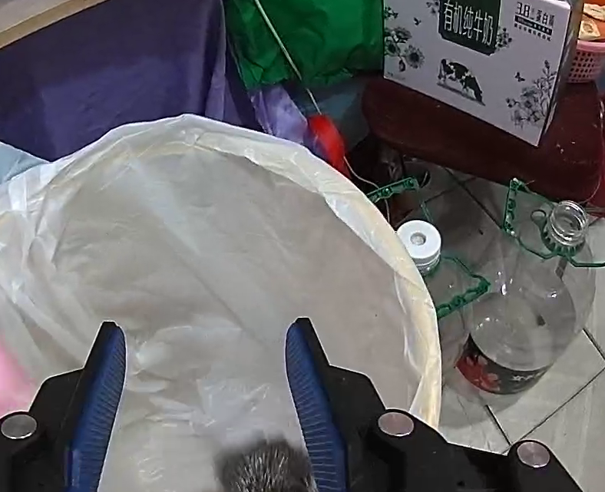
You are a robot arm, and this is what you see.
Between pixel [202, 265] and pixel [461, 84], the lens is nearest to pixel [202, 265].
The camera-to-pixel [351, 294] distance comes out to 243 mm.
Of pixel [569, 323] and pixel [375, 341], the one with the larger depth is pixel [569, 323].
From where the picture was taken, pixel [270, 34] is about 632 mm away.
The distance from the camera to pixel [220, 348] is 359 mm.
